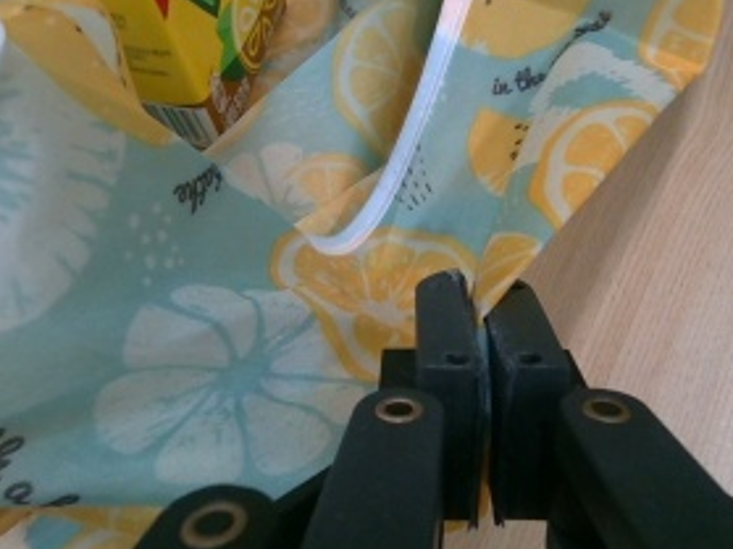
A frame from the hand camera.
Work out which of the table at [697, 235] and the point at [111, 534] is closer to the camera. the point at [111, 534]
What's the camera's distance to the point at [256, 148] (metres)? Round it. about 0.17 m
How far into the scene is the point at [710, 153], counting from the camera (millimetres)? about 176 mm
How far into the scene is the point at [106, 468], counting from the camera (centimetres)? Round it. about 9 cm
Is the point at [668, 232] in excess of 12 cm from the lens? yes
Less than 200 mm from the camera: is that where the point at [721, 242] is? yes
